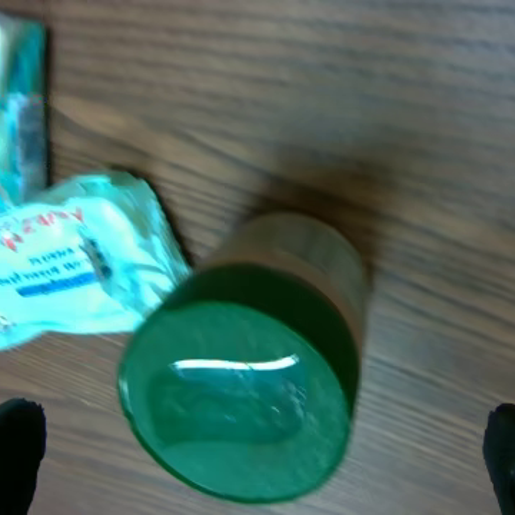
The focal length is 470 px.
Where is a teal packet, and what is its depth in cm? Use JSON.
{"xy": [65, 265], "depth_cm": 19.0}
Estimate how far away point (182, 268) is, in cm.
19.8
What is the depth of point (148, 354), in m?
0.117
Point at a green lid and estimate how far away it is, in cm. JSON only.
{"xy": [239, 371], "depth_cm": 11.1}
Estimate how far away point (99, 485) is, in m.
0.280
